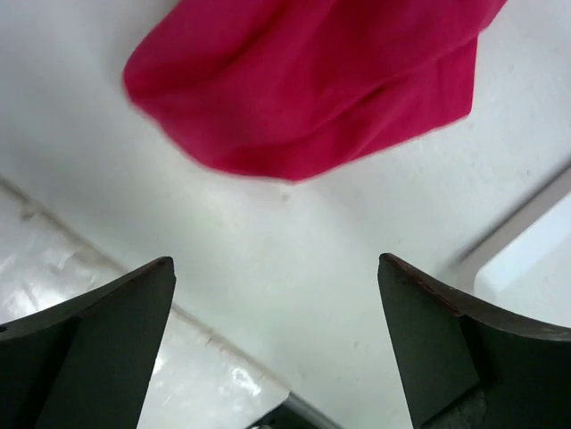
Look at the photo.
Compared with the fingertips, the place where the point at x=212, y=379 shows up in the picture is lower.
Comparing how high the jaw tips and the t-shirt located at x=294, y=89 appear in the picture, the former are lower.
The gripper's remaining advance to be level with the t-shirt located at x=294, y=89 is 8.2 cm.
